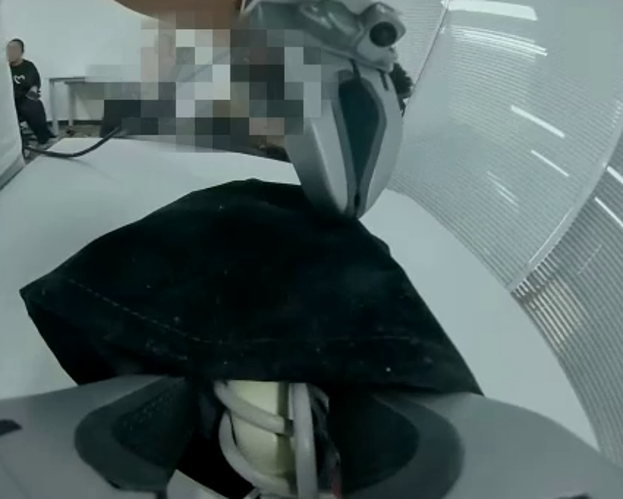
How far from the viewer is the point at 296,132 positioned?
0.103m

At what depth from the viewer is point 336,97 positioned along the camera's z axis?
10.9 cm

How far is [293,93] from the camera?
96mm

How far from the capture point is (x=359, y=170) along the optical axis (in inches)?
4.82

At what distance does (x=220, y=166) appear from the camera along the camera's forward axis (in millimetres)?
392

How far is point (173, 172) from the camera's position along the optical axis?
0.314 meters

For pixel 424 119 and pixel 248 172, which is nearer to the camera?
pixel 248 172

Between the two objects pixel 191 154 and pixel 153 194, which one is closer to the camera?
pixel 153 194

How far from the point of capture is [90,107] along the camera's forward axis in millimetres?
1643

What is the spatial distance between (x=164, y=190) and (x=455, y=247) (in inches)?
26.21

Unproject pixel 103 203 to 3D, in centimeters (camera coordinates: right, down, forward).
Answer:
(-25.6, -6.3, 20.0)

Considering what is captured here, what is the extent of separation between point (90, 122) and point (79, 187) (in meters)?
3.313

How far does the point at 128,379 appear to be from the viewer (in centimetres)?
4.9

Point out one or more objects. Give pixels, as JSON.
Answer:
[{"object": "bag", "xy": [230, 279]}]

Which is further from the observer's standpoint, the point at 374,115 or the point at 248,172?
the point at 248,172

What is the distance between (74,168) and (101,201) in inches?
5.56

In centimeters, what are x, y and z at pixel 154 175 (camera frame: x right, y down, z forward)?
(-24.3, -12.4, 28.8)
